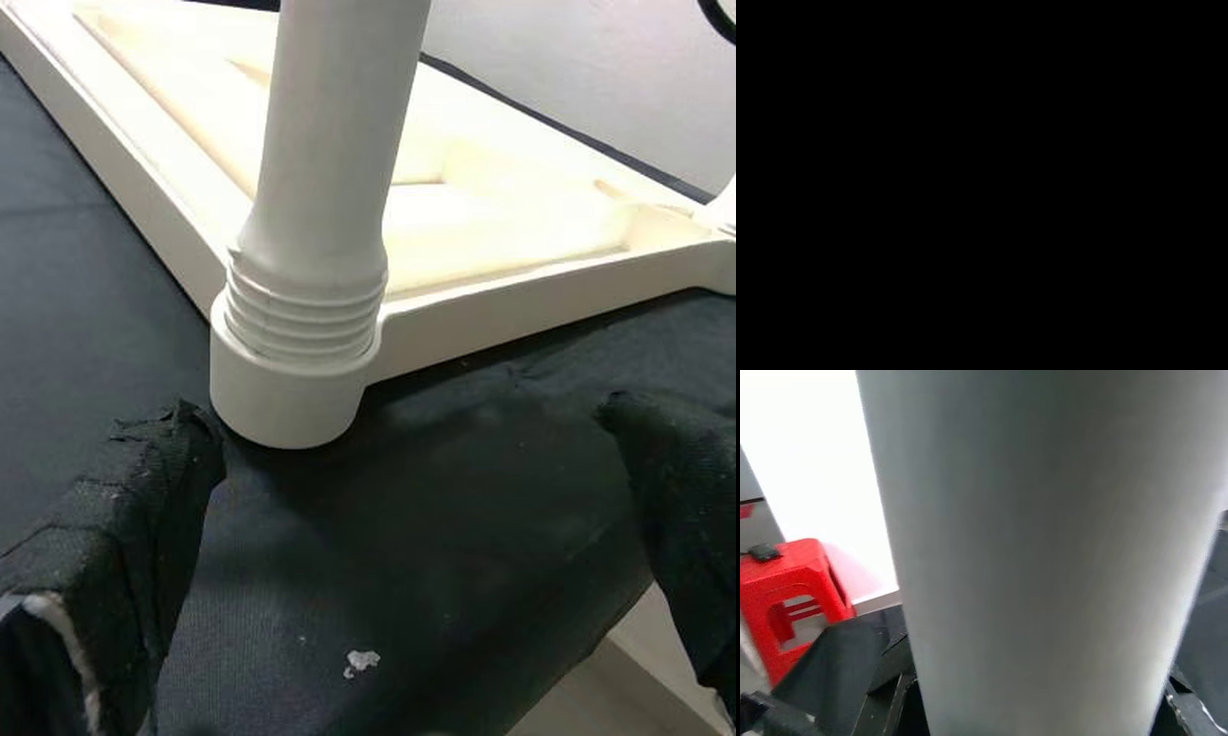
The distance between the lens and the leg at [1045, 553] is 4.1 cm.
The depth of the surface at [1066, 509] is 3.9 cm.
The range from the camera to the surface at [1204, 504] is 4.1 cm.
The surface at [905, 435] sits 4.0 cm from the camera.
